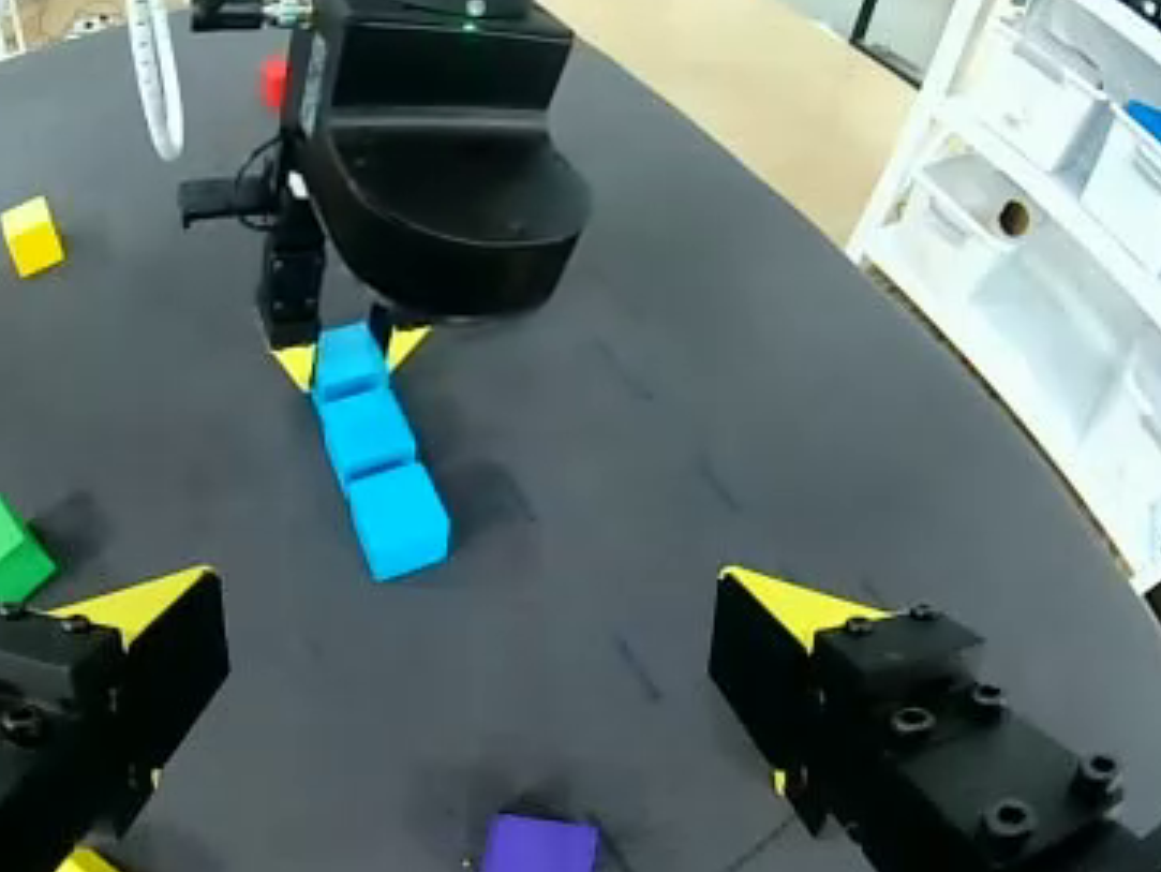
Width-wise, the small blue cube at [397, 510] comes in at 0.03 meters.
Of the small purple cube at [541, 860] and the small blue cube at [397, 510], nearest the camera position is the small purple cube.
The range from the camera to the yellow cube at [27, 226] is 0.32 meters.
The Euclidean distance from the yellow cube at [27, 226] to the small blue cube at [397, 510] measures 0.28 meters.
